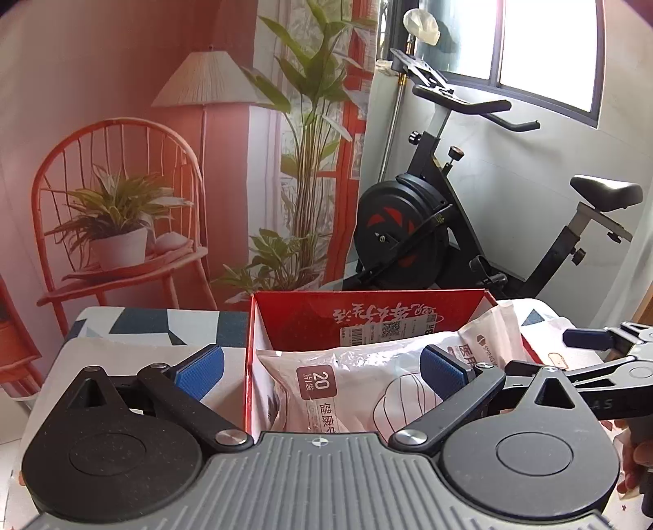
The camera's distance to the spot at column 393, row 40 is greater than its distance to the spot at column 172, row 467 by 1.171 metres.
The depth of the spot at column 181, row 121 is 0.538 metres.
By my estimate, the spot at column 383, row 352 is 0.273 metres from the camera.
The spot at column 371, row 378 sits 0.250 metres from the camera.
From the lens, the spot at column 147, row 362 is about 0.380 metres away.
The distance between the lens and the spot at column 134, row 107 is 0.457 metres.
